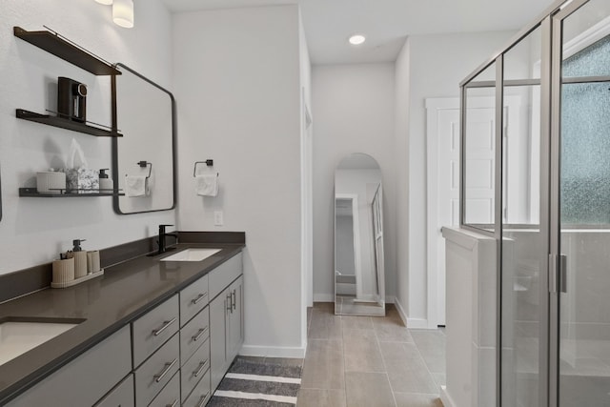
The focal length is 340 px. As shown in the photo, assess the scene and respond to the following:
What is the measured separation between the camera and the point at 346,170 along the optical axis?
398 cm

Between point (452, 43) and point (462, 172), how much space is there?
6.01 ft

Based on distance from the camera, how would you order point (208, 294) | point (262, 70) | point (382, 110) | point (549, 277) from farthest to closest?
1. point (382, 110)
2. point (262, 70)
3. point (208, 294)
4. point (549, 277)

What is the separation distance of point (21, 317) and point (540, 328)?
6.33ft

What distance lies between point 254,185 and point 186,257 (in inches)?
30.1

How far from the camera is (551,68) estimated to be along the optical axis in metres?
1.26

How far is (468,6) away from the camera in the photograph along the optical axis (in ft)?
9.16

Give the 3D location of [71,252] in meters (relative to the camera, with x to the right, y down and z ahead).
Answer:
(-1.13, 0.24, 1.63)

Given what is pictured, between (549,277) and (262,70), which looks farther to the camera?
(262,70)

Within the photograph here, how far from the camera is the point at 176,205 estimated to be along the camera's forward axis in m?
2.79

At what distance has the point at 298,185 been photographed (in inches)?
105

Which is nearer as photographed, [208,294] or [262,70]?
[208,294]

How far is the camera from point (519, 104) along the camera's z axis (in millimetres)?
1517

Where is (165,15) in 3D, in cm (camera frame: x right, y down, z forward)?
(-110, -149, 265)

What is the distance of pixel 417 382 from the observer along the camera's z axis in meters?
2.37

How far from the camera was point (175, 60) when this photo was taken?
9.06ft

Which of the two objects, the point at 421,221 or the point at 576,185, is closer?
the point at 576,185

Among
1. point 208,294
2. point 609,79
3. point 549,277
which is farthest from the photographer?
point 208,294

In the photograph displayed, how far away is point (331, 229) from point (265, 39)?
7.36ft

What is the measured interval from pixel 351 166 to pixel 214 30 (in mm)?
2037

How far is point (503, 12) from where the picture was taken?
2904mm

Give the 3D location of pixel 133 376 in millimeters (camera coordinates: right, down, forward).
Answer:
(-630, 639, 1236)

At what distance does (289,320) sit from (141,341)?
5.15ft
